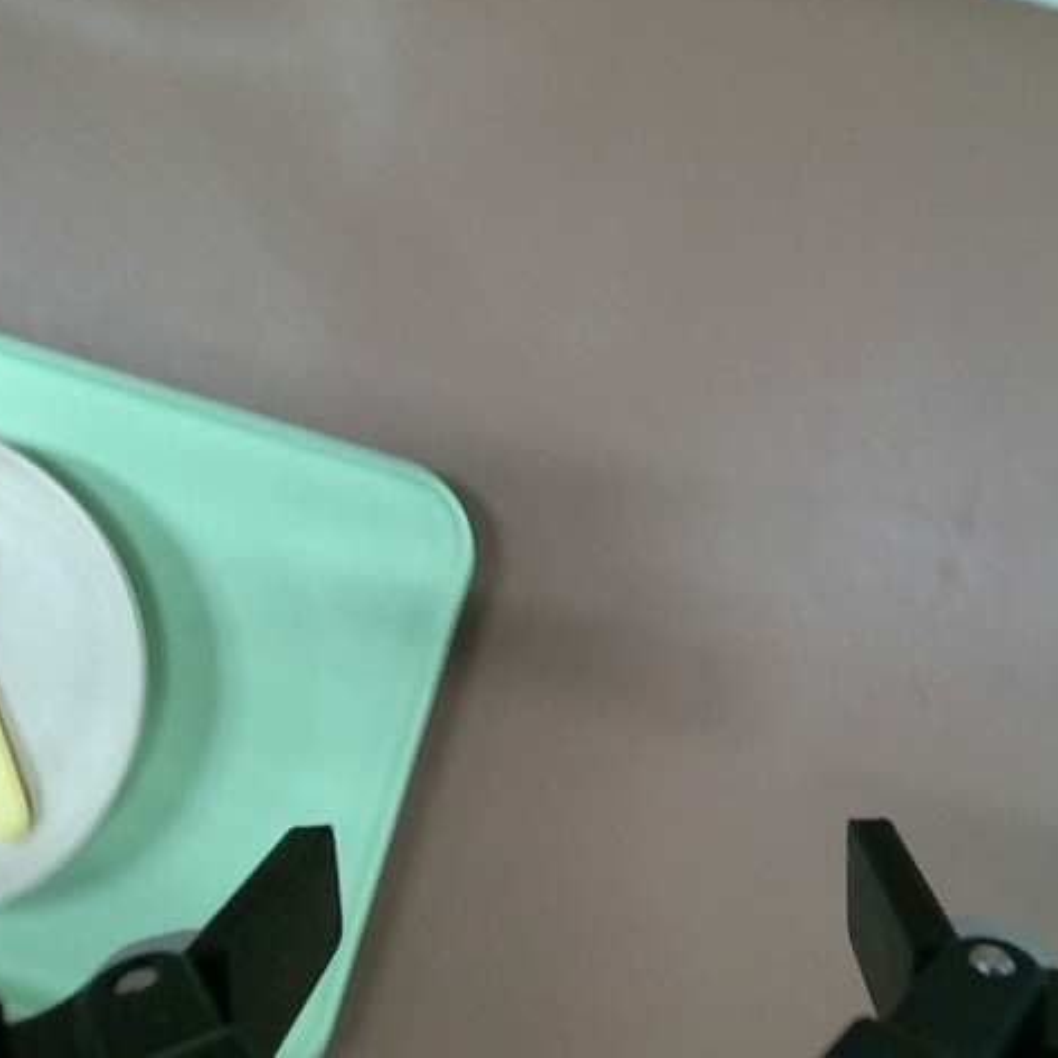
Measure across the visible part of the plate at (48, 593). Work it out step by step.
Actual size ≈ 17.1 cm
Opposite edges: (38, 468), (38, 882)
Apparent size = 882 - 468 = 414 px
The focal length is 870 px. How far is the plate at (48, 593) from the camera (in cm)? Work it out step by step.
Distance = focal length × actual size / apparent size = 870 × 17.1 / 414 = 35.9 cm
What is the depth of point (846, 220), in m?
0.35
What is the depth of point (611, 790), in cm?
35.5
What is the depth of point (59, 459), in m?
0.36
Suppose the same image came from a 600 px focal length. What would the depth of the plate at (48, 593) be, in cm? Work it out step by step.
Distance = focal length × actual size / apparent size = 600 × 17.1 / 414 = 24.8 cm
